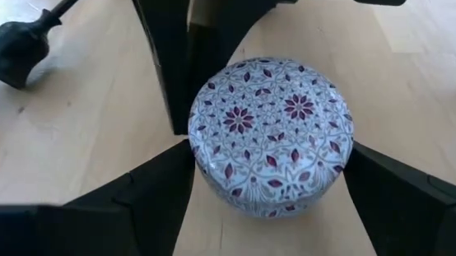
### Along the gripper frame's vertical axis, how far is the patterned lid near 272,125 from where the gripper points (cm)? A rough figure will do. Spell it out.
Up two centimetres

